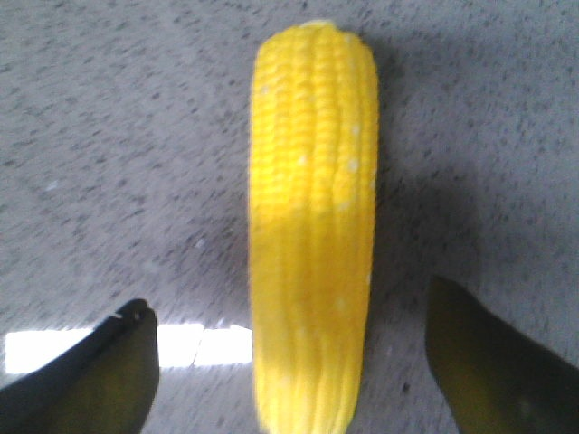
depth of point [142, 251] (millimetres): 198
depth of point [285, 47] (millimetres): 161
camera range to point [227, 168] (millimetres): 202
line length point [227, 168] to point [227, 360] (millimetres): 85
